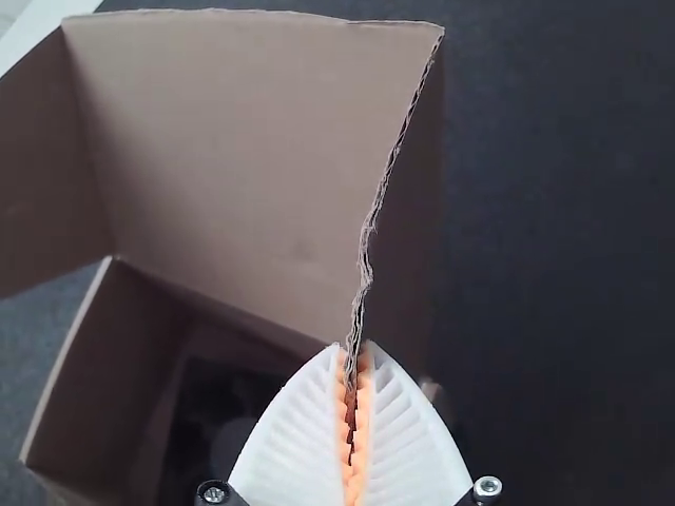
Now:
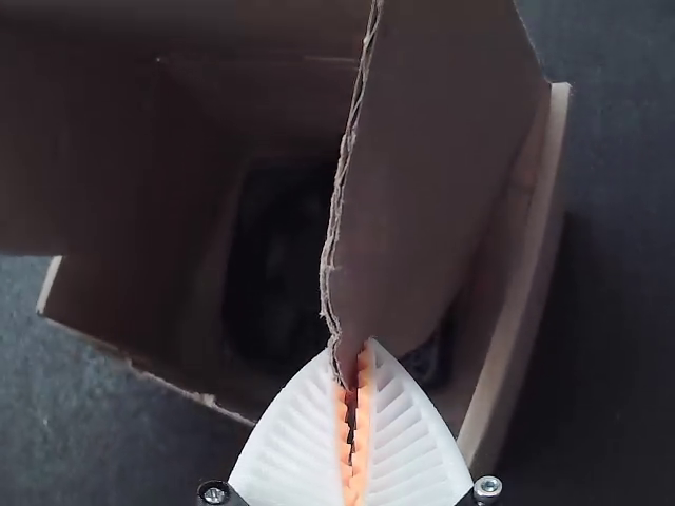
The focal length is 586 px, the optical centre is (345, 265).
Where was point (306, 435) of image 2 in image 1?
moved
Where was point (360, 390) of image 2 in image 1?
moved
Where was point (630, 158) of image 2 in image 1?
[503, 389]
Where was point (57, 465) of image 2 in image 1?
out of view
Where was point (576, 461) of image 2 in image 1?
out of view
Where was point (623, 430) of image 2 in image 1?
out of view
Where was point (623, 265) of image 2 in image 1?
hidden
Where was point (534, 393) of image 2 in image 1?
out of view
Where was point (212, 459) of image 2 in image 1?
out of view
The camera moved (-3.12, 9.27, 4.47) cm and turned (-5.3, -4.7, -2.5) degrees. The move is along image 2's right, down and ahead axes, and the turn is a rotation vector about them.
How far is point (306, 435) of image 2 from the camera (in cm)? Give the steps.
Match in image 1: it moved, so can't triangulate
Depth ~ 11.8 cm
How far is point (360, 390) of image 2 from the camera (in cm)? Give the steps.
Match in image 1: it moved, so can't triangulate
Depth ~ 13.3 cm
